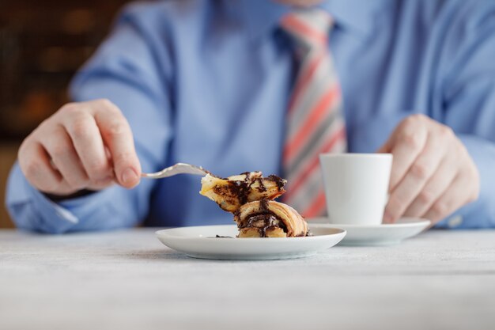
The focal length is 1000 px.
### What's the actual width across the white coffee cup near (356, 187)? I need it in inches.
3

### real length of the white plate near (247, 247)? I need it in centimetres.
14

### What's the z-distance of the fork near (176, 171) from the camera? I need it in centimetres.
95

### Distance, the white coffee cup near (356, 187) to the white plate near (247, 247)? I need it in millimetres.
236

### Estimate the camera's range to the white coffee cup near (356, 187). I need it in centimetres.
96

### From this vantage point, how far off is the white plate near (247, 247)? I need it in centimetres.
76

